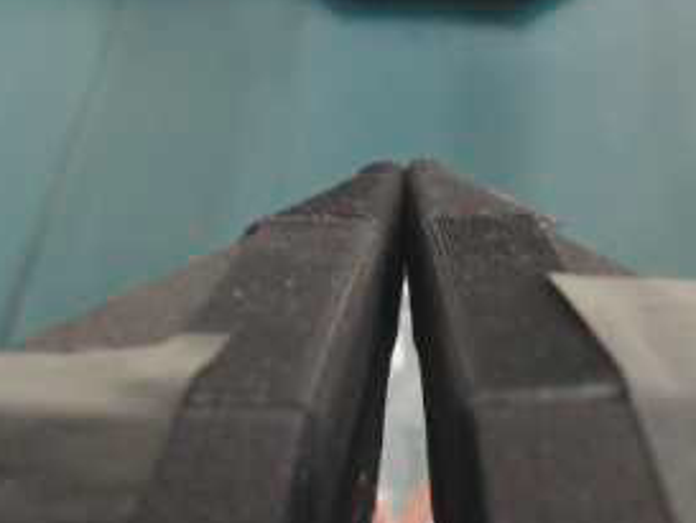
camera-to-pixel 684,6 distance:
73.9 centimeters
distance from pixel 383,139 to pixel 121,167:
10.4 centimeters
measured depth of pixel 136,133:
65.3 centimeters
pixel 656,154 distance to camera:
64.0 centimeters
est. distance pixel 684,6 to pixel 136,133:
26.4 centimeters
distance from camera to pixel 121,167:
63.3 centimeters
